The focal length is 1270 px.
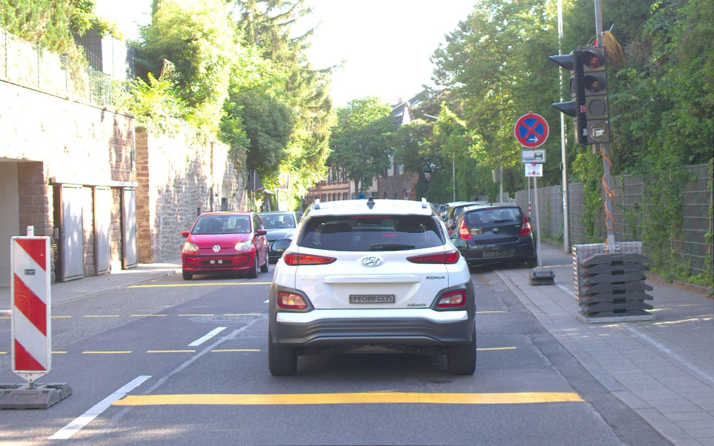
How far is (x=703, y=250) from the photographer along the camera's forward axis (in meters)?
20.4

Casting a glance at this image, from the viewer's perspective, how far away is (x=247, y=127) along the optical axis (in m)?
51.6

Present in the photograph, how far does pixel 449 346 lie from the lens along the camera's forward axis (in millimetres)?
10352

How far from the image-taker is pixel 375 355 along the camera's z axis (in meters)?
11.2

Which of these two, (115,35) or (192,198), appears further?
(192,198)

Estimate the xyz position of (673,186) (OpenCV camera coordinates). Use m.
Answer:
(5.53, -0.56, 22.10)

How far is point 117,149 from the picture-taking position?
30.3m

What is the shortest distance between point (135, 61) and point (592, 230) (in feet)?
46.8

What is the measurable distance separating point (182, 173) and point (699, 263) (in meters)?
19.7

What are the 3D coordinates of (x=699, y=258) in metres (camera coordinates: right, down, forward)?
(5.67, 0.66, 20.97)

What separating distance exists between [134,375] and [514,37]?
4372cm

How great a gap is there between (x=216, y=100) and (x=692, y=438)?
33955 mm

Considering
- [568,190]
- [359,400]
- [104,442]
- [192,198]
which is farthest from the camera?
[568,190]

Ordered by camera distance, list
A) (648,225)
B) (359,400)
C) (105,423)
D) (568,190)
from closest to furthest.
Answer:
1. (105,423)
2. (359,400)
3. (648,225)
4. (568,190)

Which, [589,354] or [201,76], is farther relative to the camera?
[201,76]

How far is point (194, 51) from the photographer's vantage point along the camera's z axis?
130 feet

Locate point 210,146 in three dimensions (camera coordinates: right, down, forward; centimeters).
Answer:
(-467, -233, 4134)

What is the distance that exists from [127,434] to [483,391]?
3.17m

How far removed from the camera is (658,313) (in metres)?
14.8

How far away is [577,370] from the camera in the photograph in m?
11.4

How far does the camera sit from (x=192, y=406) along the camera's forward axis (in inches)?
383

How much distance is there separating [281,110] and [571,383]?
1718 inches
